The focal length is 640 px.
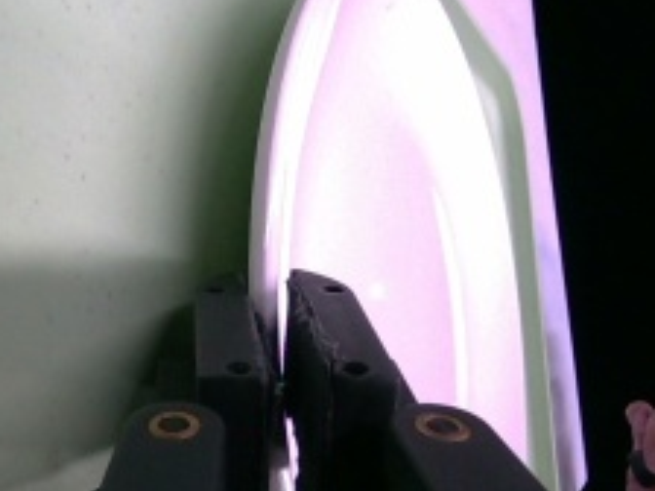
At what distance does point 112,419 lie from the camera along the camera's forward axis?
0.310ft

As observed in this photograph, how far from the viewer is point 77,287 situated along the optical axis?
0.092 meters

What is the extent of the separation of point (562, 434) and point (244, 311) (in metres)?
0.473

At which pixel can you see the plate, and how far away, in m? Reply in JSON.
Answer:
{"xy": [384, 185], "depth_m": 0.203}

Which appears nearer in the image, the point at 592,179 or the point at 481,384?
the point at 481,384

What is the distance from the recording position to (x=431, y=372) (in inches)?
9.05

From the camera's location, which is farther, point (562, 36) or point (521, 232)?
point (562, 36)

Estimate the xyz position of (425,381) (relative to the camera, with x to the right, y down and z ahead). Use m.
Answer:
(0.033, 0.047, 0.225)

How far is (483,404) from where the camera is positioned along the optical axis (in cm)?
26.8

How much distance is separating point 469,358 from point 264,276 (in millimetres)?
181

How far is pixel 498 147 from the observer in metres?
0.372

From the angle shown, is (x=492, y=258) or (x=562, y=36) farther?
(x=562, y=36)

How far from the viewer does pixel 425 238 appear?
0.774 ft

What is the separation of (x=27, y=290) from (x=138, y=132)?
3.7 centimetres

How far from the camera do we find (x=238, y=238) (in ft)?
0.436

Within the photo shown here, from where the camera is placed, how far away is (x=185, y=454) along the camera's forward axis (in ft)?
0.203

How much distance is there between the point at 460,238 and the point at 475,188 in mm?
21

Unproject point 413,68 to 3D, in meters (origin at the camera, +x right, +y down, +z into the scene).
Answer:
(0.027, -0.058, 0.220)
